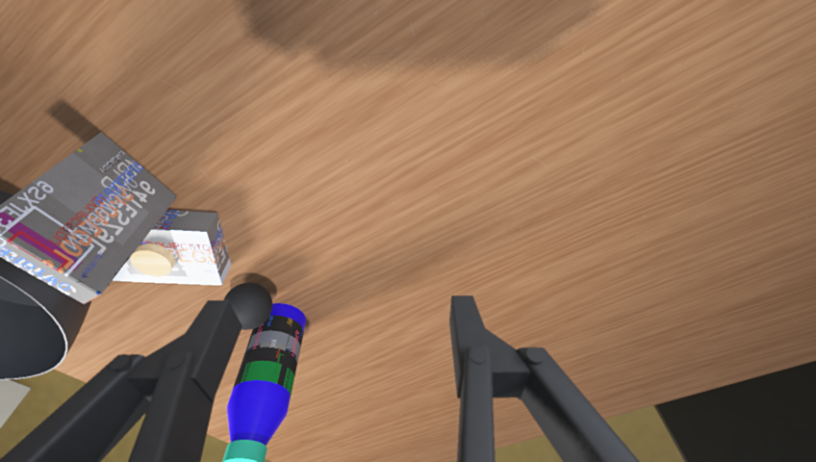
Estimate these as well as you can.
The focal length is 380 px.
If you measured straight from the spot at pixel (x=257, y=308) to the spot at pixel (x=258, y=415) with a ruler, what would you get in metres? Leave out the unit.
0.086
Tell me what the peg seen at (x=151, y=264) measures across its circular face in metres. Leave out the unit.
0.029
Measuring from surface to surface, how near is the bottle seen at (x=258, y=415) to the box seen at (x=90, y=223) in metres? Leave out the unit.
0.135
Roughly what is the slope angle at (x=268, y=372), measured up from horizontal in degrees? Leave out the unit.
90
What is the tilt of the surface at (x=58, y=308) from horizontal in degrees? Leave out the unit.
84
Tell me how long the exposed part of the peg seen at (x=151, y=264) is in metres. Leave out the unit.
0.008
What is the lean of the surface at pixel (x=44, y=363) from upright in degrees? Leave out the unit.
7
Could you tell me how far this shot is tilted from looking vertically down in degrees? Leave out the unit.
39
